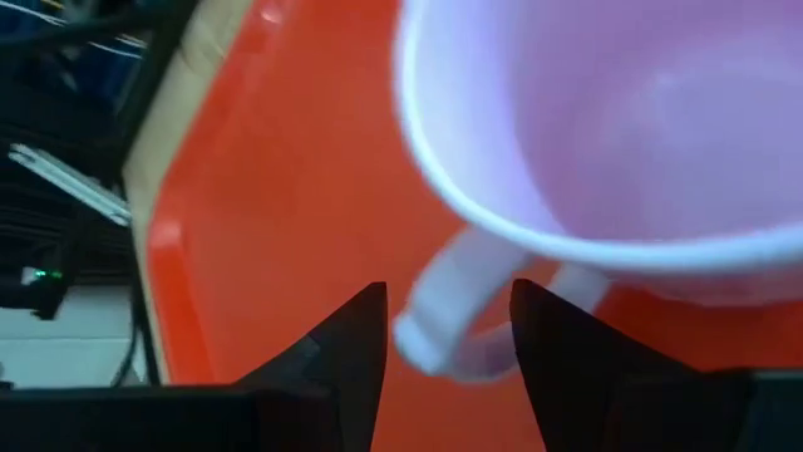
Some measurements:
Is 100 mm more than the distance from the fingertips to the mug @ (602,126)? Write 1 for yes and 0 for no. 1
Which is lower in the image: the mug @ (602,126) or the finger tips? the finger tips
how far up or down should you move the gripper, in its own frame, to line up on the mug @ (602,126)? up: 38 mm
